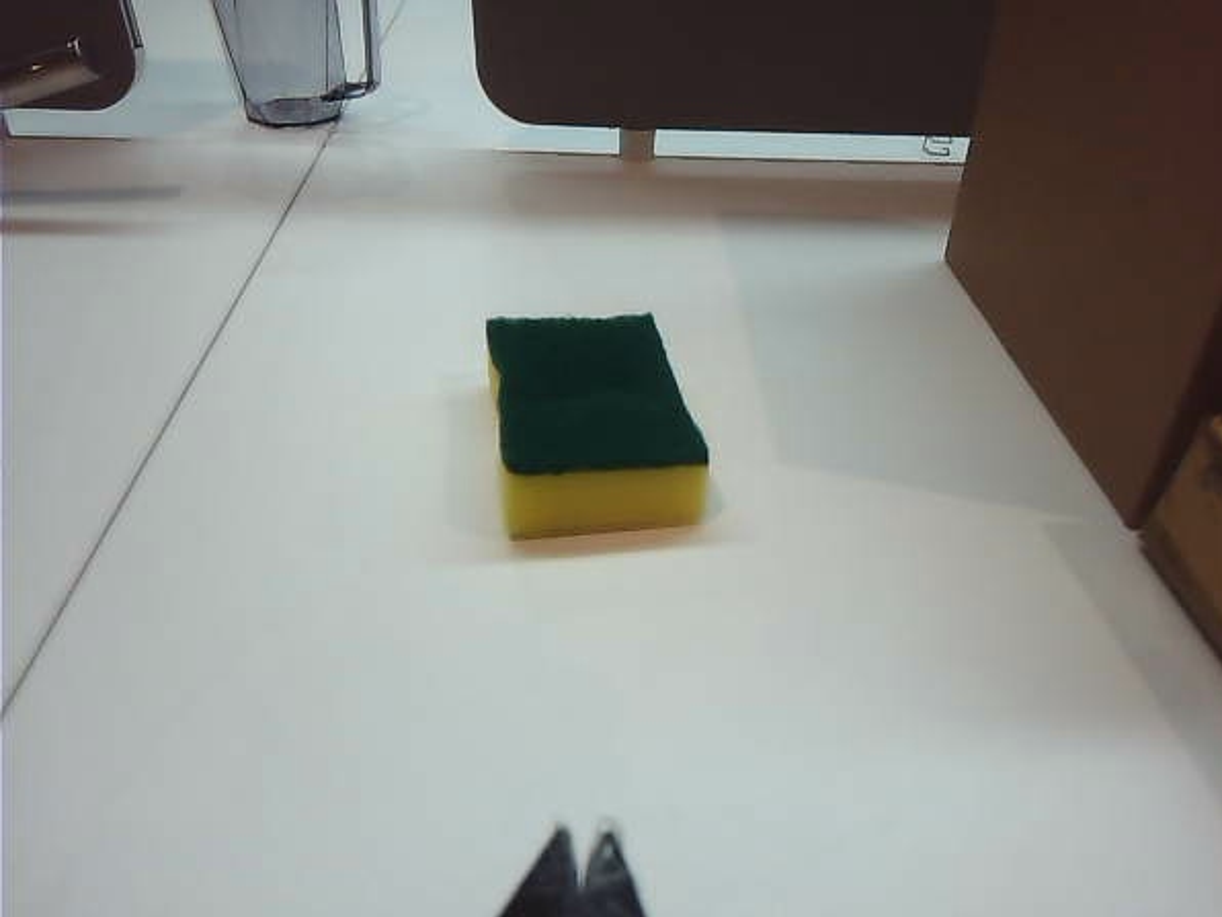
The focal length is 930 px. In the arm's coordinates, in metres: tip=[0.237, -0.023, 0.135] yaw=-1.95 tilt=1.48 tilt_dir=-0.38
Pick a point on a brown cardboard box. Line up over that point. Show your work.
Brown cardboard box: at (1132, 251)
Where the gripper would land: below the image
Offset right in the image ~ 0.172 m
Offset up in the image ~ 0.270 m
Image right, in the arm's axes = (cos(yaw), sin(yaw)) = (cos(-1.95), sin(-1.95)) = (-0.370, -0.929)
Image up, in the arm's axes = (-sin(yaw), cos(yaw)) = (0.929, -0.370)
Move = offset right * image right + offset up * image up = 0.172 * (-0.370, -0.929) + 0.270 * (0.929, -0.370) = (0.187, -0.260) m
Goal = tip + move = (0.237, -0.023) + (0.187, -0.260) = (0.424, -0.283) m
Distance to move = sqrt(0.187**2 + (-0.260)**2) = 0.320 m
Lined up before moving (within 0.02 m)? 0.320 >= 0.02, so no
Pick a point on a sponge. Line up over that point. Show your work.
Sponge: at (603, 450)
Where the gripper would land: below the image
Offset right in the image ~ -0.014 m
Offset up in the image ~ 0.208 m
Image right, in the arm's axes = (cos(yaw), sin(yaw)) = (cos(-1.95), sin(-1.95)) = (-0.370, -0.929)
Image up, in the arm's axes = (-sin(yaw), cos(yaw)) = (0.929, -0.370)
Move = offset right * image right + offset up * image up = -0.014 * (-0.370, -0.929) + 0.208 * (0.929, -0.370) = (0.198, -0.064) m
Goal = tip + move = (0.237, -0.023) + (0.198, -0.064) = (0.435, -0.087) m
Distance to move = sqrt(0.198**2 + (-0.064)**2) = 0.208 m
Lined up before moving (within 0.02 m)? 0.208 >= 0.02, so no
